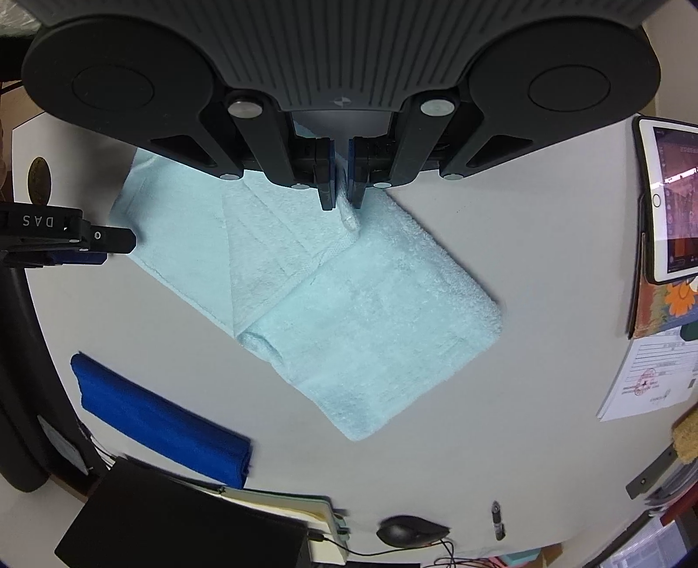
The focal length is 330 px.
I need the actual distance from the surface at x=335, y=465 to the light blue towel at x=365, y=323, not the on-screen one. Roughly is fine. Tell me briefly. approx 20 cm
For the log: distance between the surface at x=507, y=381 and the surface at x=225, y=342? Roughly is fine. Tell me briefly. Approximately 24 cm.
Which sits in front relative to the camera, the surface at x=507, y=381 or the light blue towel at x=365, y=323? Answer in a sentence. The light blue towel at x=365, y=323 is closer to the camera.
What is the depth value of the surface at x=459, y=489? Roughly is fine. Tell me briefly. 31 cm, roughly.
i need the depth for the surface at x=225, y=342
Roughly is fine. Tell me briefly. 26 cm or so.
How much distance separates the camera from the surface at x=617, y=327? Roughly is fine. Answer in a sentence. It's 22 cm away.
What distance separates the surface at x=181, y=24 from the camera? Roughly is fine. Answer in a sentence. It's roughly 4 cm from the lens.
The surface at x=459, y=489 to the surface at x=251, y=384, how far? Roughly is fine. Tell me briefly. ~27 cm
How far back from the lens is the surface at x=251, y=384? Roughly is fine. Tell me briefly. Maybe 28 cm.
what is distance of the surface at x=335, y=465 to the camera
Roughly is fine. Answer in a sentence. I'd say 31 cm.
